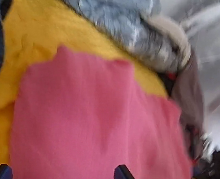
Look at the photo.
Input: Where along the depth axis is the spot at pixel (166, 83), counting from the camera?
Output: 72.4 centimetres
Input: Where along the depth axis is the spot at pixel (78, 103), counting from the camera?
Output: 13.7 centimetres
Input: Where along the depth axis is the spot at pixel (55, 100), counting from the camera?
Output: 13.3 centimetres
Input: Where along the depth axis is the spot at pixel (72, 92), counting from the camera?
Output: 14.0 centimetres
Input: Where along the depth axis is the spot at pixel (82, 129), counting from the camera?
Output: 12.9 centimetres
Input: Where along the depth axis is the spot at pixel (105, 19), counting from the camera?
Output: 44.5 centimetres
